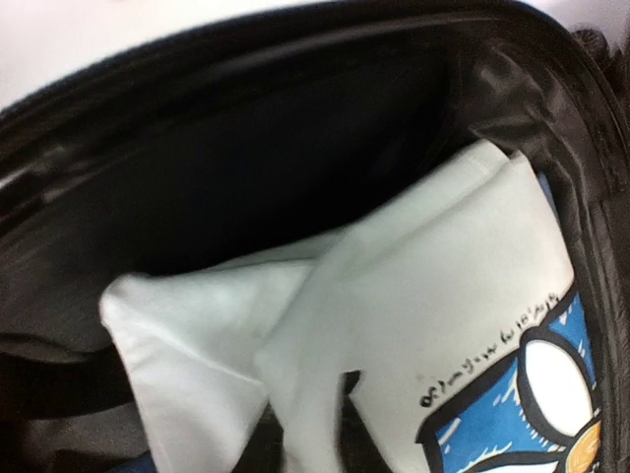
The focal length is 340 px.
Depth comparison of point x=282, y=159 and point x=567, y=375: the farther is point x=567, y=375.
Depth comparison of point x=228, y=278 and point x=534, y=78: the farther is point x=534, y=78.
Depth comparison of point x=171, y=430 and point x=188, y=64: the farther is point x=171, y=430.
The camera sees point x=270, y=267 at a depth of 4in.
